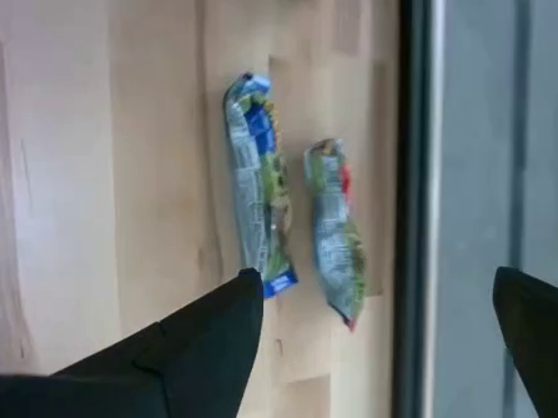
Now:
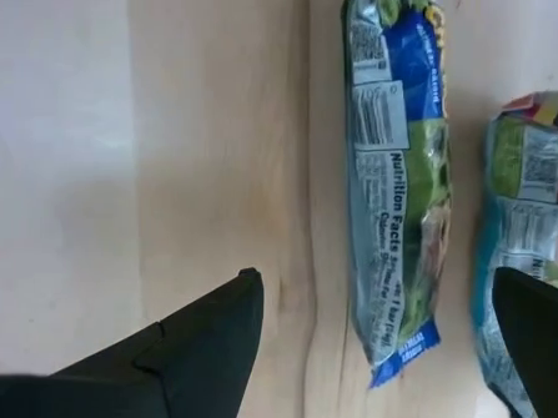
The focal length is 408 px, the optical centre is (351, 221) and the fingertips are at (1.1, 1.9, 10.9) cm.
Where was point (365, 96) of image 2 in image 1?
[237, 144]
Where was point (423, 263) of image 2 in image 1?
[275, 227]
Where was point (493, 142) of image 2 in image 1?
[308, 164]
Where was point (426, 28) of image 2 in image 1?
[264, 111]
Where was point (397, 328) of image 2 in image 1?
[266, 263]
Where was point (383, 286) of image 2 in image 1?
[256, 241]
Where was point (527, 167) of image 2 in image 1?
[325, 175]
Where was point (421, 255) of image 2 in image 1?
[273, 222]
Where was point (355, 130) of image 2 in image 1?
[233, 160]
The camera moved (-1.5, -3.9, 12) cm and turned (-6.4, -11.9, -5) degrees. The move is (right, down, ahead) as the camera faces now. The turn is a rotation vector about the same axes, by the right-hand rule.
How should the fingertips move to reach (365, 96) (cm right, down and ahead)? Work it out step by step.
Same point in image 1: (237, 144)
Lens distortion: small
With the camera's turn undone = (237, 144) rotated by (6.4, 11.9, 5) degrees = (332, 93)
Shift in x = 332 - 365 = -33 px
Pixels from centre = 332 - 351 = -19 px
Depth = (focal length * move right - pixels from centre * move ahead) / shift = (408 * (-1.5) - (-19) * 12) / (-33) = (-612 - (-228)) / (-33) = -384 / (-33) = 11.6 cm
Right of the camera = (x - centre x) * depth / focal length = (365 - 351) * 11.6 / 408 = 0.4 cm
Down from the camera = (y - centre y) * depth / focal length = (96 - 221) * 11.6 / 408 = -3.6 cm
Offset = (right, down, depth) - fingertips = (0.4, -3.6, 11.6) - (1.1, 1.9, 10.9) = (-0.7, -5.5, 0.7) cm
Between the fingers? no
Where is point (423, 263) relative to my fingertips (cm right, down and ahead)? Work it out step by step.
Same point in image 1: (275, 227)
Lens distortion: small
With the camera's turn undone = (275, 227) rotated by (6.4, 11.9, 5) degrees = (362, 179)
Shift in y = 179 - 263 = -84 px
Pixels from centre = 179 - 221 = -42 px
Depth = (focal length * move down - pixels from centre * move ahead) / shift = (408 * (-3.9) - (-42) * 12) / (-84) = (-1591.2 - (-504)) / (-84) = -1087.2 / (-84) = 12.9 cm
Right of the camera = (x - centre x) * depth / focal length = (423 - 351) * 12.9 / 408 = 2.3 cm
Down from the camera = (y - centre y) * depth / focal length = (263 - 221) * 12.9 / 408 = 1.3 cm
Offset = (right, down, depth) - fingertips = (2.3, 1.3, 12.9) - (1.1, 1.9, 10.9) = (1.2, -0.6, 2.0) cm
Between the fingers? no
